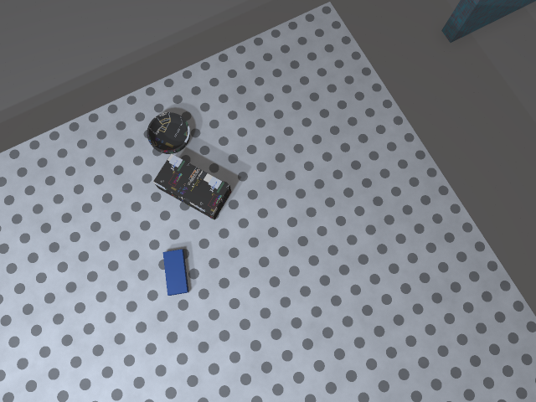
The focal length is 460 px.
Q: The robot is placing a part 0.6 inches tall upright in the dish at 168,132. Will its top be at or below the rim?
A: yep
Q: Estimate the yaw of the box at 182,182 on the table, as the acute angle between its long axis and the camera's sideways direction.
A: roughly 29°
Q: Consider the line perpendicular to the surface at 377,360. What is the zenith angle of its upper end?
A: roughly 0°
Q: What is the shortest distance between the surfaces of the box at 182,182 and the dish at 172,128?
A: roughly 0.5 inches
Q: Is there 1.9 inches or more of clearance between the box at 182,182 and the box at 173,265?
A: yep
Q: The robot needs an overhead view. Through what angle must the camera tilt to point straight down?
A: roughly 14°
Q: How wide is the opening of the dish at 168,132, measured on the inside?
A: roughly 3.8 inches
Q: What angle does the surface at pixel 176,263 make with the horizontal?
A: roughly 0°
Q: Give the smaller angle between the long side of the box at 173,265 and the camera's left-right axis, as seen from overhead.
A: roughly 81°
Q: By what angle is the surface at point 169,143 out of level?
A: roughly 0°
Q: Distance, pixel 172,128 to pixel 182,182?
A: roughly 6.8 inches
